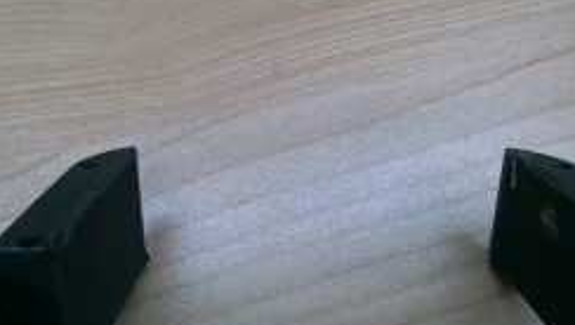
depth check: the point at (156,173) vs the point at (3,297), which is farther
The point at (156,173).
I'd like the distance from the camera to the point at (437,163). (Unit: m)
0.118 m.
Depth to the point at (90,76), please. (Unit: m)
0.126 m.
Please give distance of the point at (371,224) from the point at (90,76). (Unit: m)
0.077 m.
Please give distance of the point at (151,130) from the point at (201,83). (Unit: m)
0.017 m.
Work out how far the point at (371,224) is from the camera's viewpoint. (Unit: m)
0.110 m.
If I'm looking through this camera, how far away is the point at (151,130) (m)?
0.119 m.
